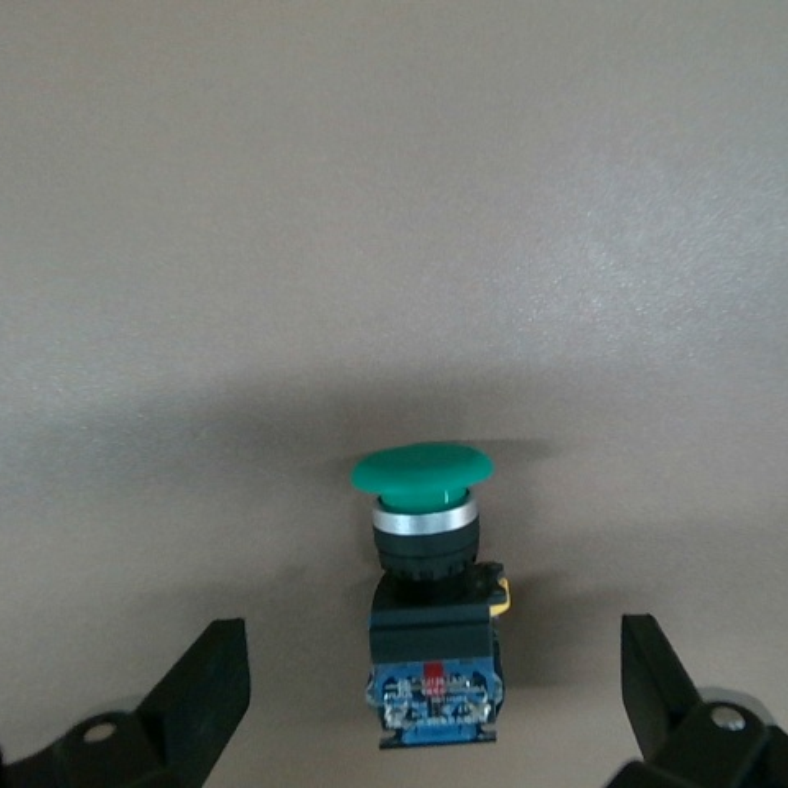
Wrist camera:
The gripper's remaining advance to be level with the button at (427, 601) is 0.005 m.
